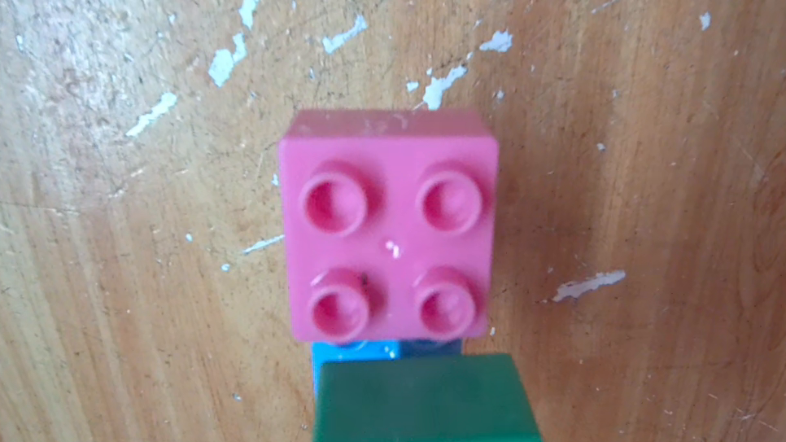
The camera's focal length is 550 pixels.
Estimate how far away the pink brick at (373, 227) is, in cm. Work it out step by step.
Actual size ≈ 3.2 cm
Edge pixels: (284, 227), (494, 227)
Size in the image = 494 - 284 = 210 px
Distance = focal length · actual size / size in the image = 550 · 3.2 / 210 = 8.4 cm
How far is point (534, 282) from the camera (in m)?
0.20
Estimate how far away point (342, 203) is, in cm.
8.0
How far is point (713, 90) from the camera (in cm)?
18.2
